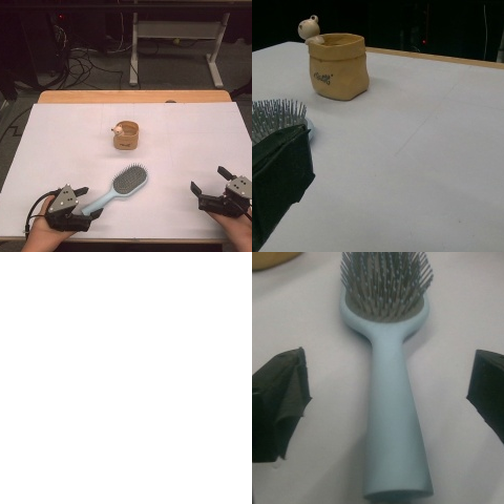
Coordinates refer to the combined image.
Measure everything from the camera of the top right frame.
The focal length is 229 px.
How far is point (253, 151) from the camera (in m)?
0.067
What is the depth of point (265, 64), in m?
0.475
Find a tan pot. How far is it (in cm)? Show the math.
Pixel: (338, 65)
Edge pixels: (310, 69), (366, 64)
Span in the image = √((366 − 310)² + (69 − 64)²) = 56 px
Real span ≈ 7.6 cm
Distance from the camera = focal length × real span ÷ span in the image = 229 × 7.6 ÷ 56 = 31.1 cm
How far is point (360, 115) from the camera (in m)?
0.292
